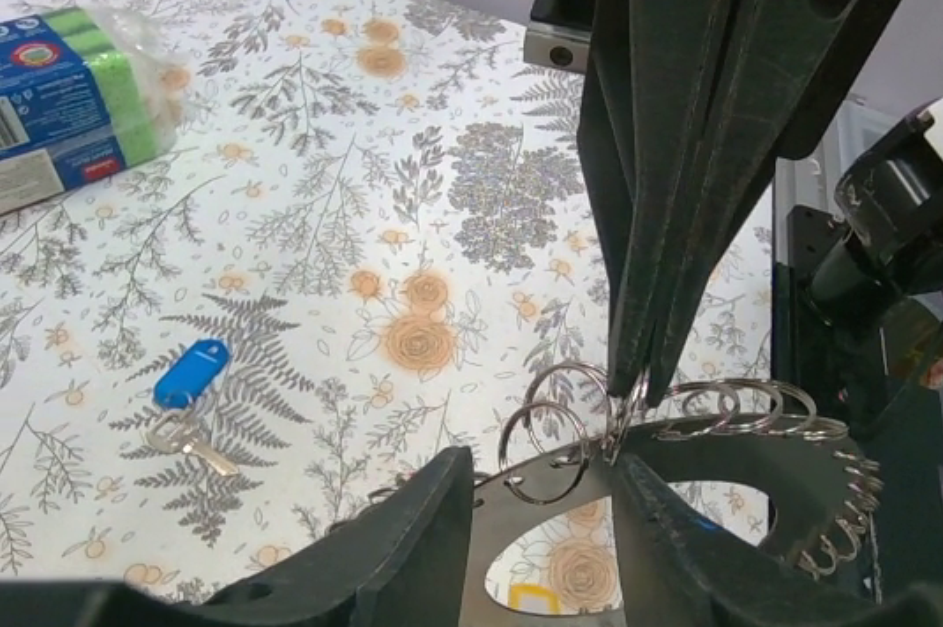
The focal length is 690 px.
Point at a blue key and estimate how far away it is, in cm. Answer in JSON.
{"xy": [198, 367], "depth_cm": 38.8}
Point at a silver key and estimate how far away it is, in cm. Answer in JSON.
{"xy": [175, 435], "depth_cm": 36.8}
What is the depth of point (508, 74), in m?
0.594
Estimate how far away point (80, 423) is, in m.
0.361
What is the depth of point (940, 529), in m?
0.443
